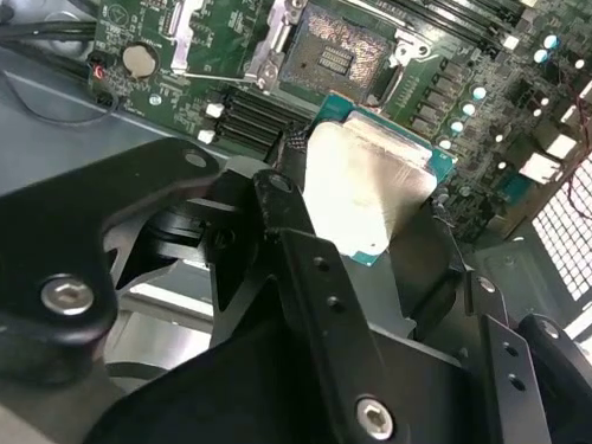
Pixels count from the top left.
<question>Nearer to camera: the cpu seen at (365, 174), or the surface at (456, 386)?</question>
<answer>Going with the surface at (456, 386).</answer>
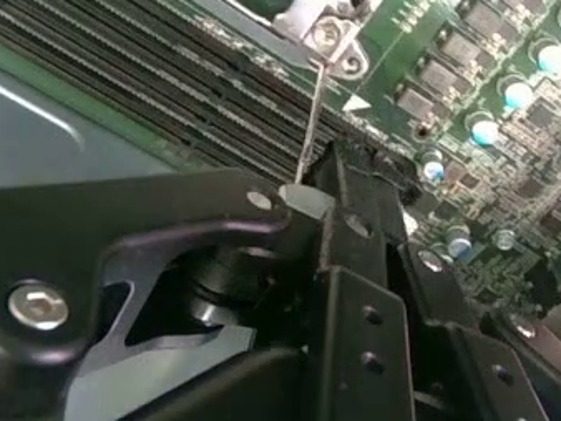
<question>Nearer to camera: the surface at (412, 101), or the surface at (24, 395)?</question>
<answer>Going with the surface at (24, 395).</answer>
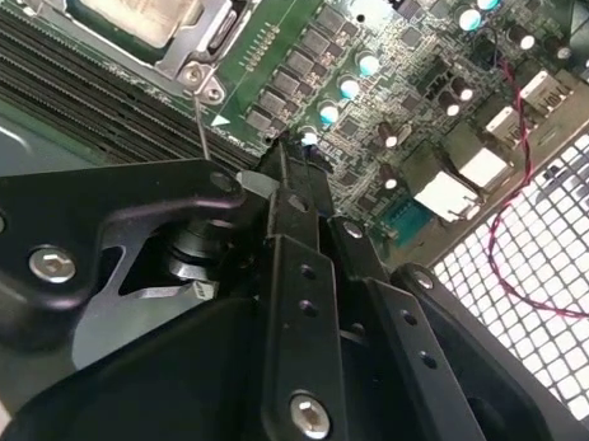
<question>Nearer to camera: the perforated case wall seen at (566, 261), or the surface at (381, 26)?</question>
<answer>Going with the perforated case wall seen at (566, 261).</answer>
